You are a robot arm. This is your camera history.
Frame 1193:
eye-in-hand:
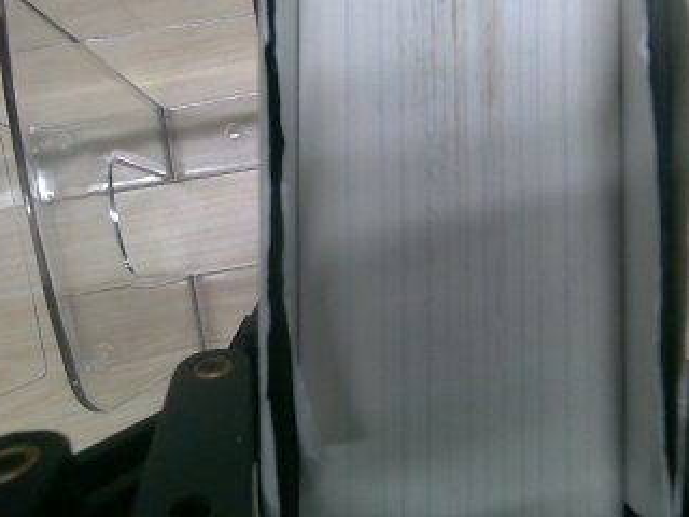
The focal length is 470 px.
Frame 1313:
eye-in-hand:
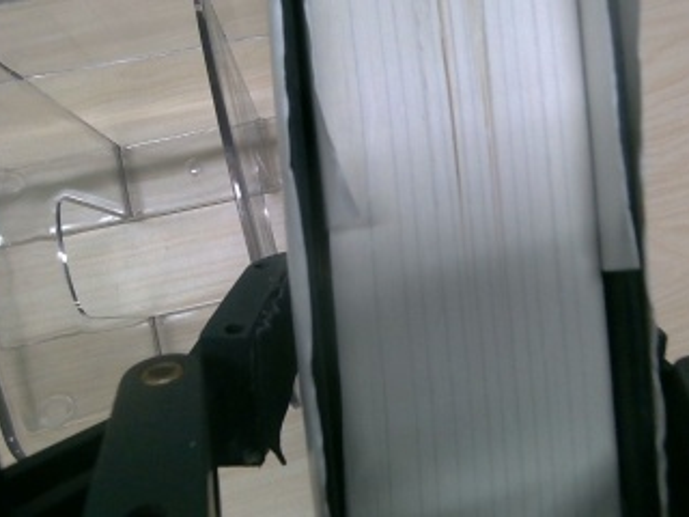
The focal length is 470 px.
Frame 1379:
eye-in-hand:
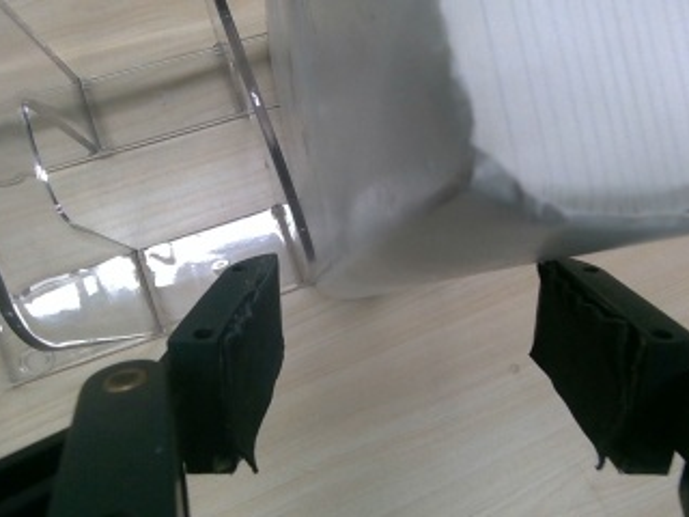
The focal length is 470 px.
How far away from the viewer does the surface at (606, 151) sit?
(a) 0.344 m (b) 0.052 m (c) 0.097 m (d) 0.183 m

b

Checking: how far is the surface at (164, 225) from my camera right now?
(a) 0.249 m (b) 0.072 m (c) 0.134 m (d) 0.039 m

a

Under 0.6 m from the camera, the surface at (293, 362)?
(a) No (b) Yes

b

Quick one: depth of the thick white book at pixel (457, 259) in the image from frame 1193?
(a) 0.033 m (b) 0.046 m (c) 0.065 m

c

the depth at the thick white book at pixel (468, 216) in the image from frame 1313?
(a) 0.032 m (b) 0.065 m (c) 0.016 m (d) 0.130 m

b

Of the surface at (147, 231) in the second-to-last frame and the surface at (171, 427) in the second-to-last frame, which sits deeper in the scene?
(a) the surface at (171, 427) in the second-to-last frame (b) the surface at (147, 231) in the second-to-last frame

b

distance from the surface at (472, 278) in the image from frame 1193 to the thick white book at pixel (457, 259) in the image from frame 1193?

0.003 m

